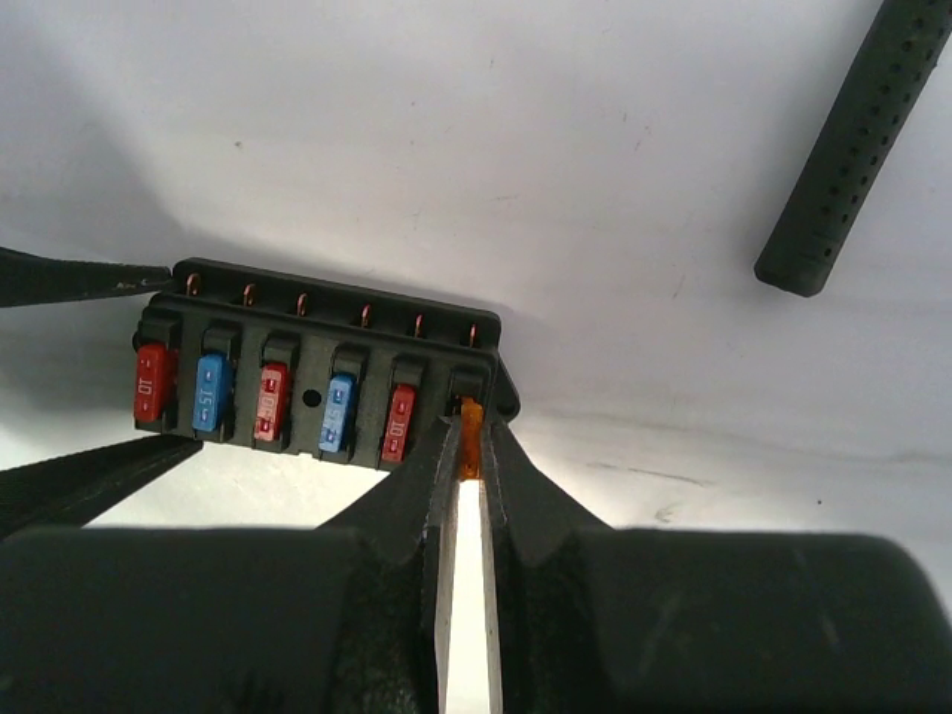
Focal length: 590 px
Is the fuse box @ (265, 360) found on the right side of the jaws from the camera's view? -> no
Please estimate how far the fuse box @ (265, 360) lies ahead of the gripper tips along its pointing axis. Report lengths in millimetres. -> approximately 15 millimetres
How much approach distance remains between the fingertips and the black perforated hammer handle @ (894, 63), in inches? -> approximately 2.5 inches
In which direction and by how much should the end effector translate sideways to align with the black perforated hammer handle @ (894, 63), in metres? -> 0.105 metres to the right
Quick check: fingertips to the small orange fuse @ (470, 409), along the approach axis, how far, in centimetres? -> approximately 0.5 centimetres
